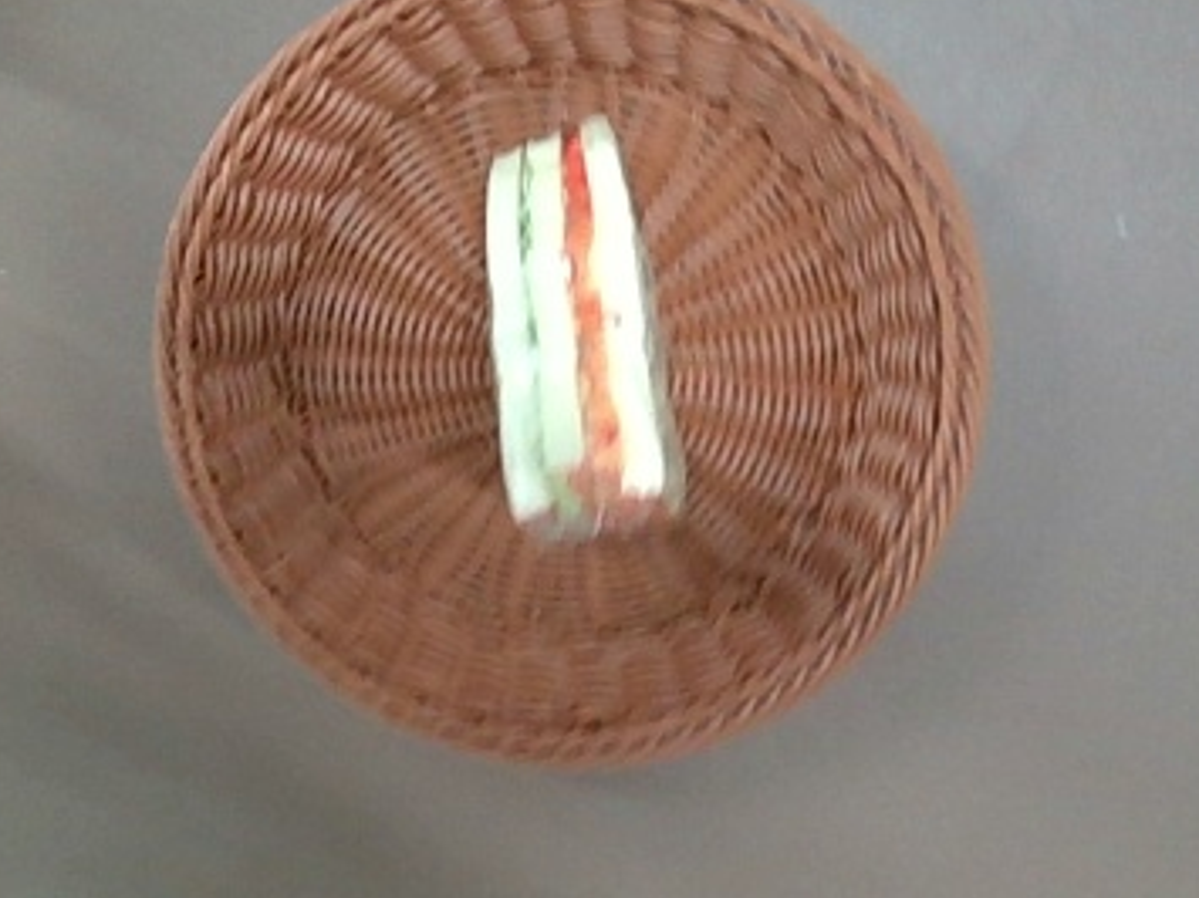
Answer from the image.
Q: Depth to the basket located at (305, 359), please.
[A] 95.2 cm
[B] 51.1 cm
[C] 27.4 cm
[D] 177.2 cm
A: B
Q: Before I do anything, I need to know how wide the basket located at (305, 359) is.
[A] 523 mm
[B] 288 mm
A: B
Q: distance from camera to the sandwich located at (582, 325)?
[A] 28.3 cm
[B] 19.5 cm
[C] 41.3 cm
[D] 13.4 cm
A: C
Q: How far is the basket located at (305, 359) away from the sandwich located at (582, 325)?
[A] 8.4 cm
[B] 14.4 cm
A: B
